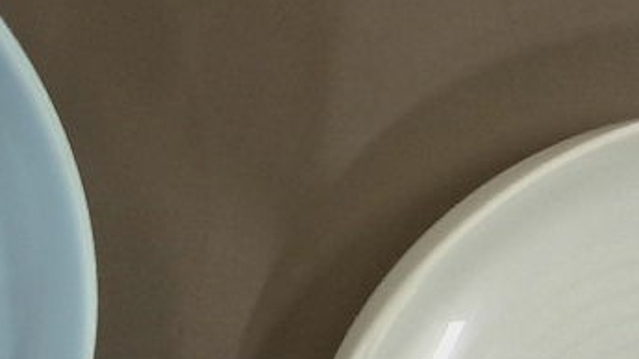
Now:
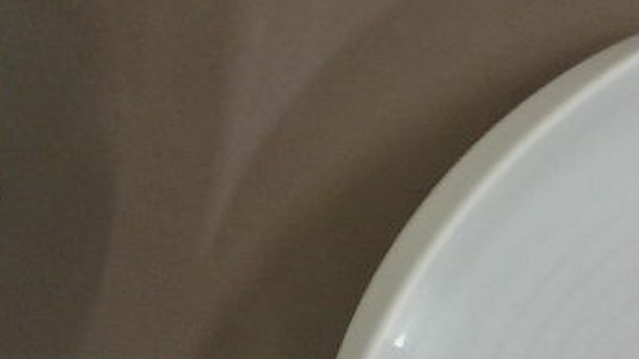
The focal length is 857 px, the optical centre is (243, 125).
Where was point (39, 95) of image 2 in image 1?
[124, 308]
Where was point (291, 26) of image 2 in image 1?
[318, 260]
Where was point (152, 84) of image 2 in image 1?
[210, 301]
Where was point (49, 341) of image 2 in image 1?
out of view
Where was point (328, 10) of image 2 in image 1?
[347, 248]
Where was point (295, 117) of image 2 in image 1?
[317, 327]
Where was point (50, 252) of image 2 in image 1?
out of view
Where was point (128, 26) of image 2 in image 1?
[195, 259]
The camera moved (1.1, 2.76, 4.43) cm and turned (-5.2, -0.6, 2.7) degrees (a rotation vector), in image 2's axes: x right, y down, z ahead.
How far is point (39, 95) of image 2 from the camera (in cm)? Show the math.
Same point in image 1: (124, 308)
Lens distortion: small
Corrected for the turn = (124, 308) rotated by (5.2, 0.6, -2.7) degrees = (142, 233)
Shift in y = 233 - 95 = 138 px
Pixels from centre = 233 - 125 = 108 px
Depth = (focal length * move down - pixels from centre * move ahead) / shift = (857 * 2.76 - 108 * 4.43) / 138 = (2365.32 - 478.44) / 138 = 1886.88 / 138 = 13.7 cm
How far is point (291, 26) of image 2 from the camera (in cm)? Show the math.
Same point in image 1: (318, 260)
Lens distortion: small
Corrected for the turn = (318, 260) rotated by (5.2, 0.6, -2.7) degrees = (331, 177)
Shift in y = 177 - 26 = 151 px
Pixels from centre = 177 - 125 = 52 px
Depth = (focal length * move down - pixels from centre * move ahead) / shift = (857 * 2.76 - 52 * 4.43) / 151 = (2365.32 - 230.36) / 151 = 2134.96 / 151 = 14.1 cm
